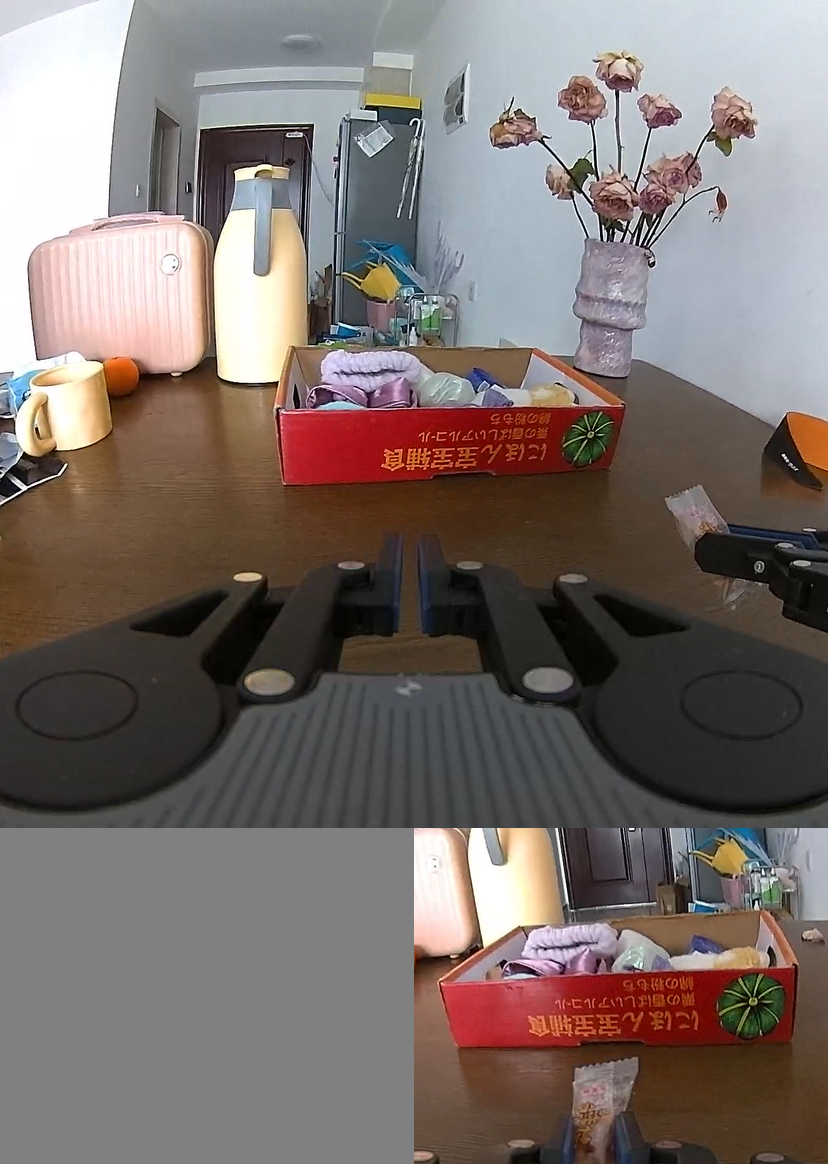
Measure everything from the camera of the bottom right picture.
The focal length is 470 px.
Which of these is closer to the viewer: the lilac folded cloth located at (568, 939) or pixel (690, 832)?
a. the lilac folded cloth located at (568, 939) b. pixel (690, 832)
a.
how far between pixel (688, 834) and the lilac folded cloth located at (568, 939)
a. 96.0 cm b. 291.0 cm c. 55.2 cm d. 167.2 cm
b.
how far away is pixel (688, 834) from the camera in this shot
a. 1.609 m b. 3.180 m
b.
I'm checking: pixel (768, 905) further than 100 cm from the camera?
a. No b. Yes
b.
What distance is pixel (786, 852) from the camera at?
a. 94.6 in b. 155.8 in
a.
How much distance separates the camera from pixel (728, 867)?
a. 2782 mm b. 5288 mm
a.
